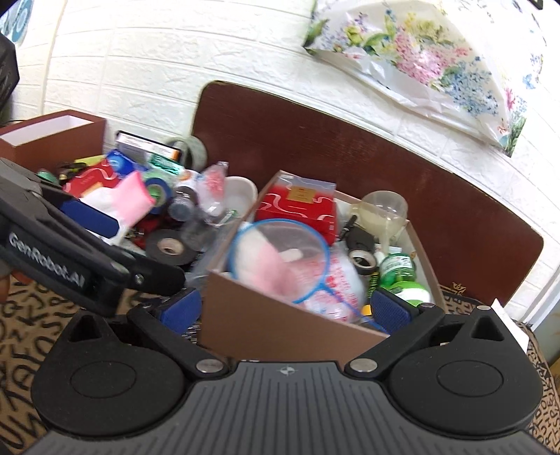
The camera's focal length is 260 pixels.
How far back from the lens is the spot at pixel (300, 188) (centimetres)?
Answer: approx. 41.3 centimetres
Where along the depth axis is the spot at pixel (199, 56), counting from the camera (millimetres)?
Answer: approx. 416 millimetres
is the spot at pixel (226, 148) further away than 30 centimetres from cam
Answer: yes
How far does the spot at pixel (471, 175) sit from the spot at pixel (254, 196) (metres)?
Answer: approx. 0.435 metres
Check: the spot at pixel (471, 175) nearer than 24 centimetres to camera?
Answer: no
